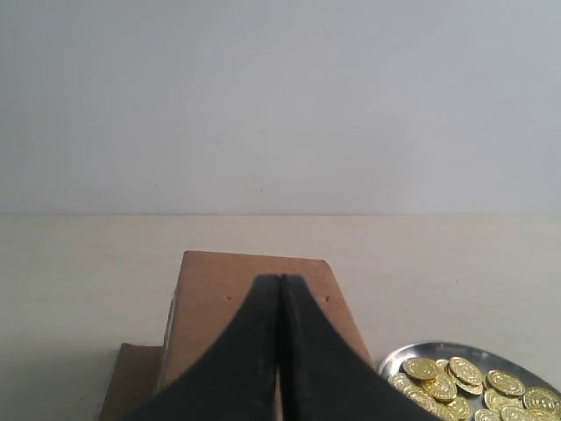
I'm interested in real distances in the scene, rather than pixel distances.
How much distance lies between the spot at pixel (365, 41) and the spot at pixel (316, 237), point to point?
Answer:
around 31.6 centimeters
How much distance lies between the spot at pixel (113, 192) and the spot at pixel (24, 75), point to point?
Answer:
around 19.5 centimeters
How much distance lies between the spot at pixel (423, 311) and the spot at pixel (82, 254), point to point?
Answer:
around 43.7 centimeters
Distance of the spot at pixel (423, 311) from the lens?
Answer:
around 53.9 centimeters
